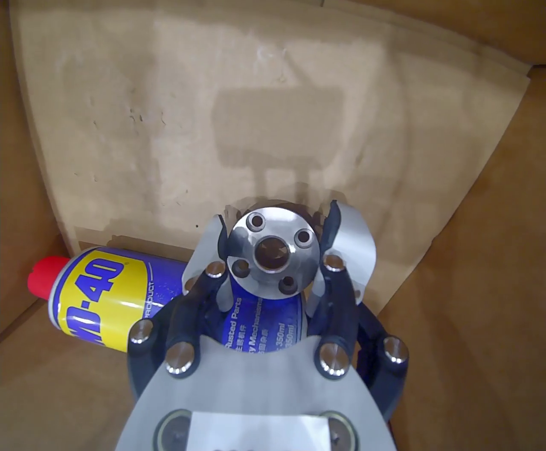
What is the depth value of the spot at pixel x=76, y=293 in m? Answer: 0.113 m
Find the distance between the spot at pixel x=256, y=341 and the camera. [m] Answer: 0.111 m
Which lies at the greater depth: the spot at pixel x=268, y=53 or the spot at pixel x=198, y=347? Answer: the spot at pixel x=268, y=53
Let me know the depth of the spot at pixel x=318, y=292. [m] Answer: 0.089 m
